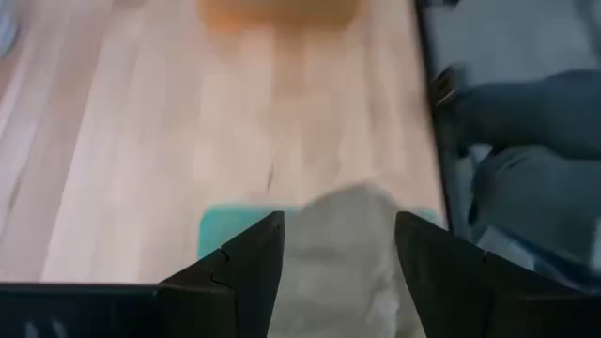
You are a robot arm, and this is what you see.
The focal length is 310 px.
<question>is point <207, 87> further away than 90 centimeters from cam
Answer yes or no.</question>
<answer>no</answer>
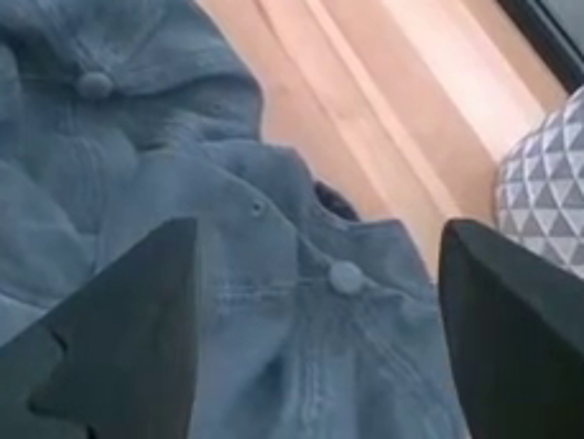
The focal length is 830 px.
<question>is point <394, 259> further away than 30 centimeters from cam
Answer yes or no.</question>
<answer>yes</answer>
